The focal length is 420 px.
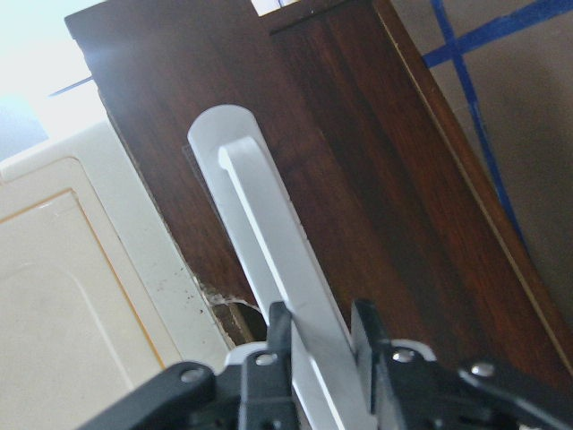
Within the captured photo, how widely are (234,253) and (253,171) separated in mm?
47

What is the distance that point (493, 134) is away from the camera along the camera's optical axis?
268 mm

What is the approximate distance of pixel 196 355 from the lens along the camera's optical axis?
0.259 meters

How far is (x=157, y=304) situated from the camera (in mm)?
259

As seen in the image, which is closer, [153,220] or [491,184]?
[153,220]

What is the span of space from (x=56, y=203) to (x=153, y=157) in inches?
4.45

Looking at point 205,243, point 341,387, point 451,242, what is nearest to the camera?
point 341,387

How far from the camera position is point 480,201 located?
0.947 ft

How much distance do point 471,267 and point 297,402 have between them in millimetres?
173

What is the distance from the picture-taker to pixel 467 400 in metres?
0.101

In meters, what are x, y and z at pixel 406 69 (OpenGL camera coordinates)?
(0.079, 0.101, -0.293)

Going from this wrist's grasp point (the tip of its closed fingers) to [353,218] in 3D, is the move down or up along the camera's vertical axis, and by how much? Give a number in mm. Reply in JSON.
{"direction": "up", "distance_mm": 36}

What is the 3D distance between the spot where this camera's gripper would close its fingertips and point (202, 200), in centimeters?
7.2

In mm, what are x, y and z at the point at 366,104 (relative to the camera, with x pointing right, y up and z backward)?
(50, 74, -286)

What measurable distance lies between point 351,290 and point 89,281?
0.523 ft

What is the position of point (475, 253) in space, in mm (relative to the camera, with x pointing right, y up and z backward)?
(124, -27, -285)

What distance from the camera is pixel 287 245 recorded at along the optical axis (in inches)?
5.71

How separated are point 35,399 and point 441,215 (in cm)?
27.9

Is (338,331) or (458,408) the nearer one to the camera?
(458,408)

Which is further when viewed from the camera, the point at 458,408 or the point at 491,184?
the point at 491,184

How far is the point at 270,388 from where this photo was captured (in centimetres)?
9.1

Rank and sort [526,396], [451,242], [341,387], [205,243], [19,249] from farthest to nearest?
[451,242] > [19,249] > [205,243] > [341,387] > [526,396]

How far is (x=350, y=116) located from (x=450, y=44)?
0.075 meters

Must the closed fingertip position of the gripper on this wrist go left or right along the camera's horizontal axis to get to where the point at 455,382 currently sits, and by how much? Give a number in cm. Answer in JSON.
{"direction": "right", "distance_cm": 2.9}

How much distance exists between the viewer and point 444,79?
0.284 m

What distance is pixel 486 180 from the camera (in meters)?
0.290

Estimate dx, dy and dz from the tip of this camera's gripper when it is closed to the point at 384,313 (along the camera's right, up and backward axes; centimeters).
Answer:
(4.7, -2.6, -11.1)
